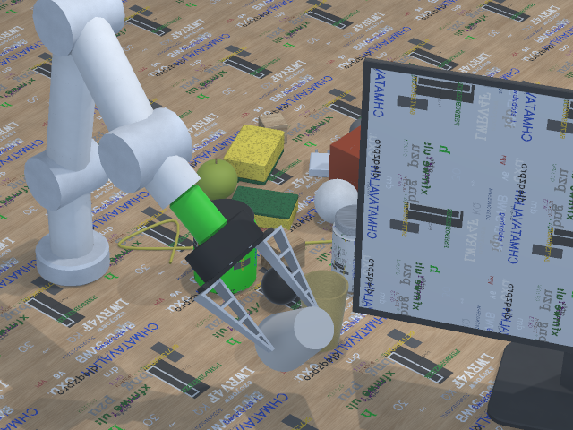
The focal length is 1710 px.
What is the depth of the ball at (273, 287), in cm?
231.1
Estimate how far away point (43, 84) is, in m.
2.853
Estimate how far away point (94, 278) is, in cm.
240.2
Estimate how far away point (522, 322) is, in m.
2.174
